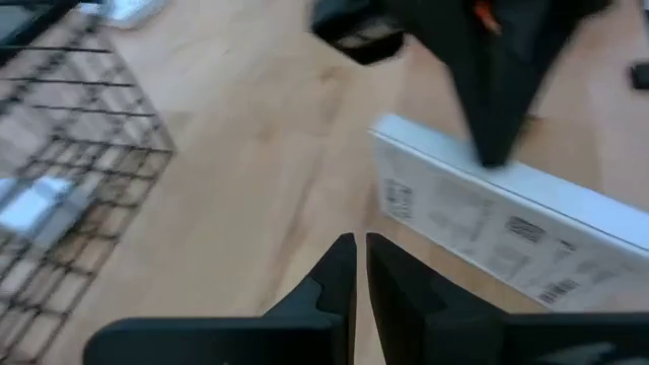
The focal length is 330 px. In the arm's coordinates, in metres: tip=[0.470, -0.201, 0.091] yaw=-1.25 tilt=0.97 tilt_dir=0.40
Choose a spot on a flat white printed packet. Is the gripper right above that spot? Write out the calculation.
Flat white printed packet: pixel (507, 228)
Going straight down, the gripper lands at: (365, 313)
Gap right in the image ≈ 0.065 m
Gap up in the image ≈ 0.019 m
Image right, in the arm's axes = (cos(yaw), sin(yaw)) = (cos(-1.25), sin(-1.25)) = (0.315, -0.949)
Image up, in the arm's axes = (-sin(yaw), cos(yaw)) = (0.949, 0.315)
Move = gap right × image right + gap up × image up = 0.065 × (0.315, -0.949) + 0.019 × (0.949, 0.315) = (0.039, -0.056) m
Target = tip + move = (0.470, -0.201) + (0.039, -0.056) = (0.509, -0.257) m
Distance to move = √(0.039² + (-0.056)²) = 0.068 m
Lined up (within 0.02 m)? 0.068 ≥ 0.02, so no
